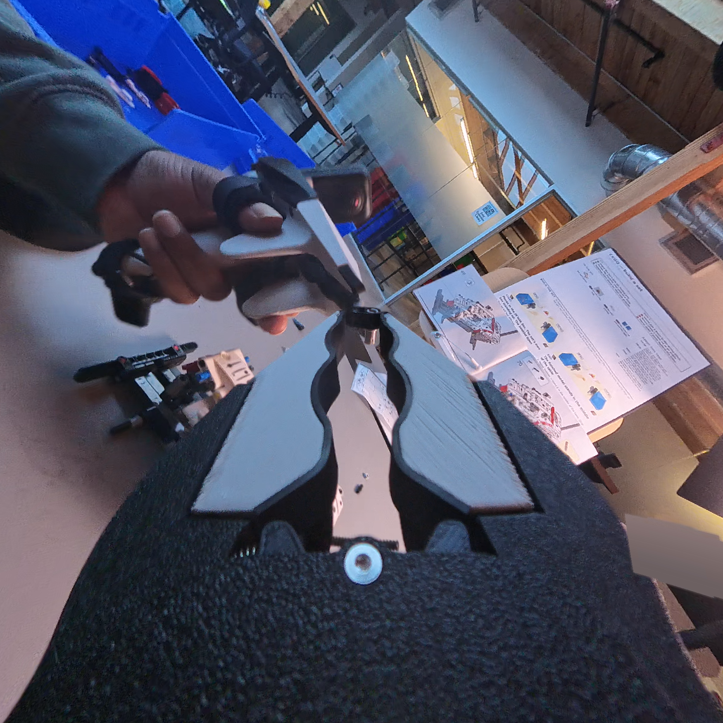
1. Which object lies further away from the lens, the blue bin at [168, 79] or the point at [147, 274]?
The blue bin at [168, 79]
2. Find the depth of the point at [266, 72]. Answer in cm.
317.2cm
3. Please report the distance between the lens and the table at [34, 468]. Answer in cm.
19.0cm
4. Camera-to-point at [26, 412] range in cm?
19.9cm
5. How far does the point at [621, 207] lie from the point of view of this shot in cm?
228.1cm
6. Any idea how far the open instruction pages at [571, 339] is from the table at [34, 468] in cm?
68.8cm
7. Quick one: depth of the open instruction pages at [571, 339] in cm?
58.4cm
